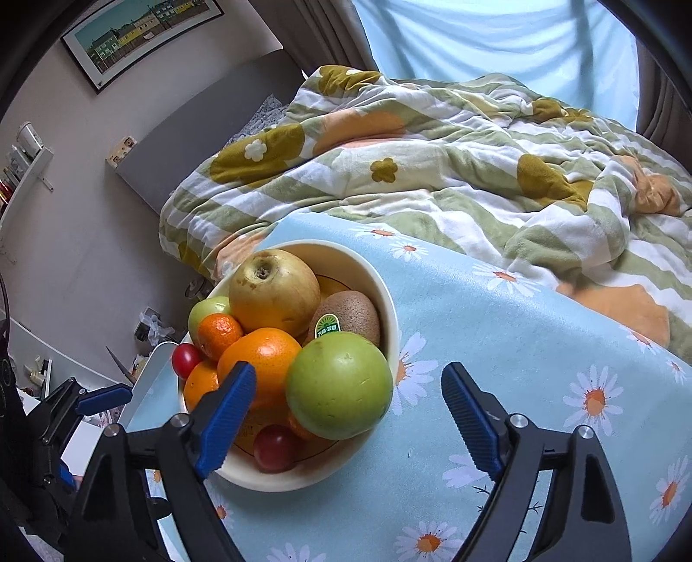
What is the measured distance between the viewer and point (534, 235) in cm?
30.9

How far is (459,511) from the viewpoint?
11.1 centimetres

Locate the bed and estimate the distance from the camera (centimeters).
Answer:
(432, 172), 50.1 centimeters

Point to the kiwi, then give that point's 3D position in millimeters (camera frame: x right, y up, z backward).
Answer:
[350,315], at (2, -12, -163)

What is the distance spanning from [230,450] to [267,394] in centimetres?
8.6

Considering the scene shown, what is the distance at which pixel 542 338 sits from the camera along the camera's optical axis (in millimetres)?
145

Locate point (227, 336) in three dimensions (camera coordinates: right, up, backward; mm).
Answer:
(-81, -28, -166)

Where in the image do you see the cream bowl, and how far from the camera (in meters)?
(391,311), 0.160 meters

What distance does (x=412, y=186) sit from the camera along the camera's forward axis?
531 mm

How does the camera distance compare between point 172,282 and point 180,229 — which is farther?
point 172,282

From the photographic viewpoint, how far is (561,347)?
0.14 meters

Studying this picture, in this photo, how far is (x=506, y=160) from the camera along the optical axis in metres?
0.41

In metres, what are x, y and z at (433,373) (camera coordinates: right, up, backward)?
(0.058, -0.052, -0.165)

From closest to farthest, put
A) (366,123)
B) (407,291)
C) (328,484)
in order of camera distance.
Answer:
(328,484) < (407,291) < (366,123)

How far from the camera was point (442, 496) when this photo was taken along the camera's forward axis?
0.396ft

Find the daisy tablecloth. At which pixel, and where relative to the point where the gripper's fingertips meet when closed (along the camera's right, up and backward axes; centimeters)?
(519, 346), offset (11.6, 0.2, -2.1)

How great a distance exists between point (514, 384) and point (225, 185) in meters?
0.88

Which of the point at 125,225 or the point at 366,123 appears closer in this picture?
the point at 366,123

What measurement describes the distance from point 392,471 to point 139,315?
139.5cm

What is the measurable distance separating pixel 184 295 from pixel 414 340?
134.2cm

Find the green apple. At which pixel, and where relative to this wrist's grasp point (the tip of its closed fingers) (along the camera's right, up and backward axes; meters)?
[340,384], offset (-0.004, -0.001, 0.022)

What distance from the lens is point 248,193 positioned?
70.8 centimetres
